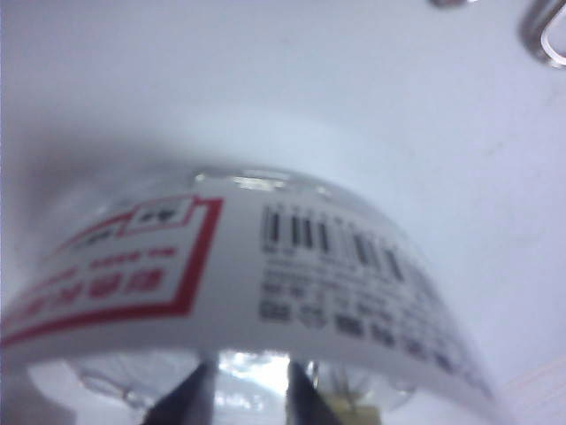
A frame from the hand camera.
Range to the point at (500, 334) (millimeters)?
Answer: ~147 mm
